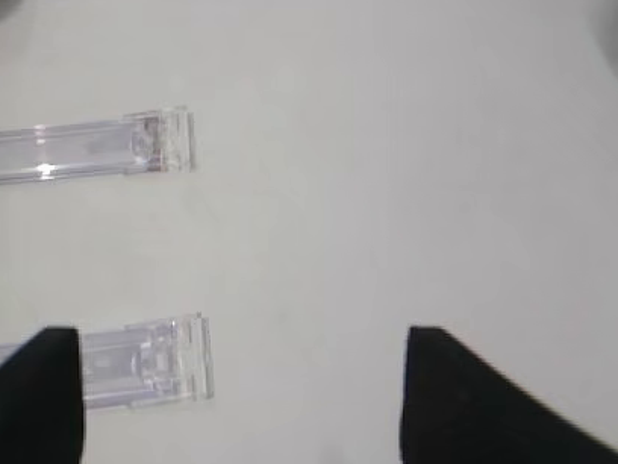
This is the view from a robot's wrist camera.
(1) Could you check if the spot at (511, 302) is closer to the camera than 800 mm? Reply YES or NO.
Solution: YES
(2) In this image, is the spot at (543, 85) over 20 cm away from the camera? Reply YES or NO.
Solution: YES
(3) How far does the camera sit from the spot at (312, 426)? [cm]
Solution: about 32.4 cm
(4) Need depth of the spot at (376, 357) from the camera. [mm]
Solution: about 342 mm
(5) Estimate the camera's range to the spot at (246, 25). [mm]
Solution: about 445 mm
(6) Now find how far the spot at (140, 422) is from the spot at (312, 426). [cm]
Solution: about 7.6 cm
